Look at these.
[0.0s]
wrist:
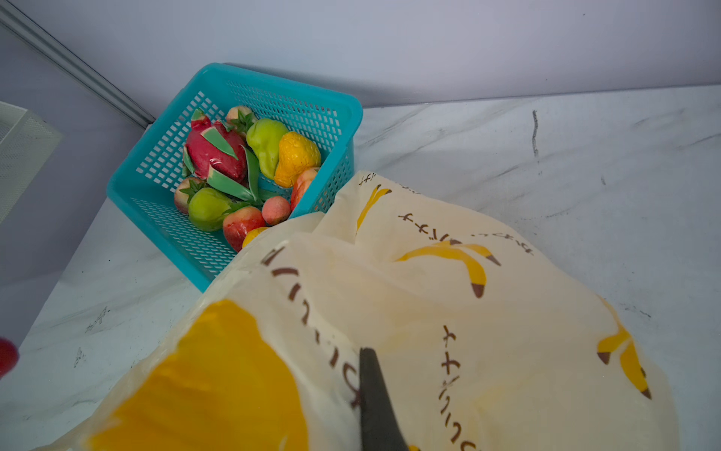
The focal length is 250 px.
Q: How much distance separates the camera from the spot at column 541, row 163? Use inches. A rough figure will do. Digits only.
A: 12
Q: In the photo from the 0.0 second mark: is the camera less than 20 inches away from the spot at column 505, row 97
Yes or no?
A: Yes.
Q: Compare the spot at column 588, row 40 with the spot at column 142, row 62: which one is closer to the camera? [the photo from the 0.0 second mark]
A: spot at column 588, row 40
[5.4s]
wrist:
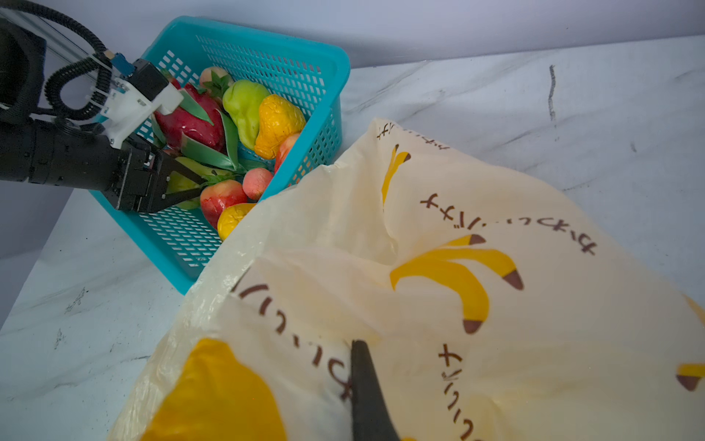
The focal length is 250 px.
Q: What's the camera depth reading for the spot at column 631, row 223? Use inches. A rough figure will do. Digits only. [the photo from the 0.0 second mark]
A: 10
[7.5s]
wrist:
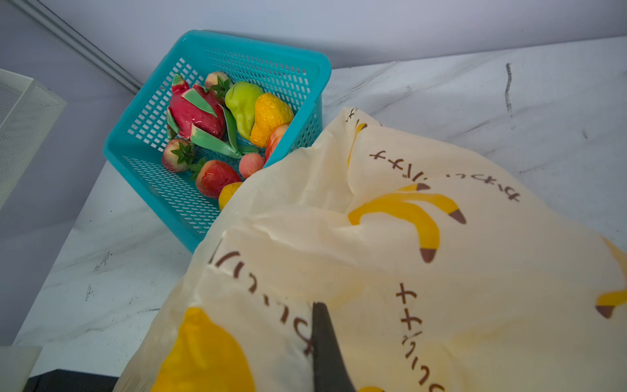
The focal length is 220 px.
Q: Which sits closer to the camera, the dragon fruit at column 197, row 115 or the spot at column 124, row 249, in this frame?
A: dragon fruit at column 197, row 115
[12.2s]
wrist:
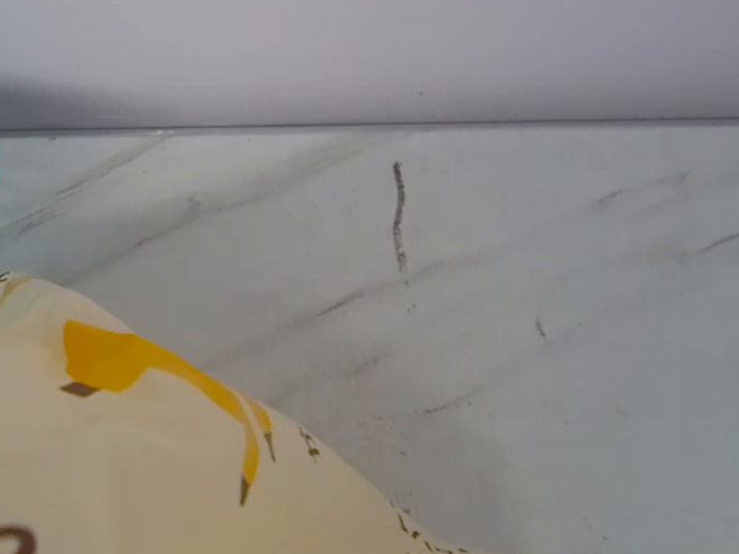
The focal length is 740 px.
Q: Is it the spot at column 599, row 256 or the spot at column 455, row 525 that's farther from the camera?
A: spot at column 599, row 256
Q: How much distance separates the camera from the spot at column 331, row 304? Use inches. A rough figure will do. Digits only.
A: 17
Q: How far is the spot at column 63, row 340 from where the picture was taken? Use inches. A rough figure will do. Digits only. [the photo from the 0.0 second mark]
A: 17
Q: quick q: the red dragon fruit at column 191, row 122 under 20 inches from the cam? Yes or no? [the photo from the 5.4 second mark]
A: Yes.
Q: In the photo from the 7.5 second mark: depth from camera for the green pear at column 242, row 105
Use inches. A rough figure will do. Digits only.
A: 14
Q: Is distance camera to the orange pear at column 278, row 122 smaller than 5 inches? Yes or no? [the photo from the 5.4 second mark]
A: No.
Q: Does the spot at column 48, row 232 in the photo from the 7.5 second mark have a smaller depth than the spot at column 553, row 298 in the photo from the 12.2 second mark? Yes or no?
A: No.
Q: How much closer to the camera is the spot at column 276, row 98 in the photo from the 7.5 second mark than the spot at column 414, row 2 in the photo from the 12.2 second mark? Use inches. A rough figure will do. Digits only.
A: 4
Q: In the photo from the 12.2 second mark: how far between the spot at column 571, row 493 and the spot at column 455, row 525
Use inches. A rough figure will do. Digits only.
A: 2
